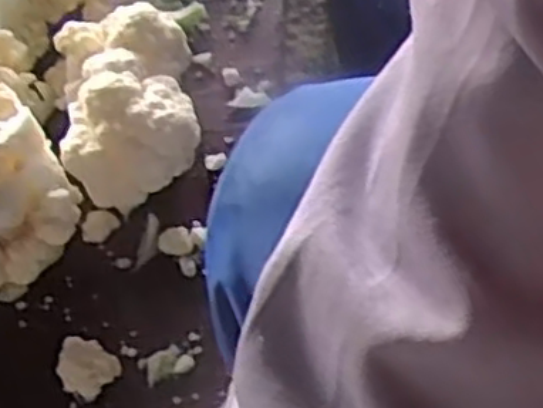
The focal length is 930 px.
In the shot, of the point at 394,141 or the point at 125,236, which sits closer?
the point at 394,141

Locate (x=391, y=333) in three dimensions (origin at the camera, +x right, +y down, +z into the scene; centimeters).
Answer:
(3.3, 3.5, 25.5)

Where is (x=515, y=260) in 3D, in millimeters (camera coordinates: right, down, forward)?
(65, 15, 248)

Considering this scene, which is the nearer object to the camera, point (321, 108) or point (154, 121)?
point (321, 108)

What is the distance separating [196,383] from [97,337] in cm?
5.4

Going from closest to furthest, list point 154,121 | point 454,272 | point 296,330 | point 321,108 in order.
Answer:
point 454,272
point 296,330
point 321,108
point 154,121

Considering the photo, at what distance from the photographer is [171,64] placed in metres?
0.46

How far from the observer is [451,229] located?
0.818 ft

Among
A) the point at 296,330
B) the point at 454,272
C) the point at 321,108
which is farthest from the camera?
the point at 321,108

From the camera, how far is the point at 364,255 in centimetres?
27.3

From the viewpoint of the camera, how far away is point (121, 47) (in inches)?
17.57

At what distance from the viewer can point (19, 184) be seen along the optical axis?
0.44 metres

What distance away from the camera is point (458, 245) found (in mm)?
249

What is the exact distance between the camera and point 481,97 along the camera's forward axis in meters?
0.25

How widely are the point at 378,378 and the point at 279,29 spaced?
29.7cm

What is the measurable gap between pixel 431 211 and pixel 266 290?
0.194 feet

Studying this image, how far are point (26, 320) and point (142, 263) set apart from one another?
62 millimetres

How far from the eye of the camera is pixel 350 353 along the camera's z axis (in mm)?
261

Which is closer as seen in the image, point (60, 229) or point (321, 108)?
point (321, 108)

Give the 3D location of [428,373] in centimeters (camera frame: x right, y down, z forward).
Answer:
(4.3, 4.6, 25.6)

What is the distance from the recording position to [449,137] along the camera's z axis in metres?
0.25
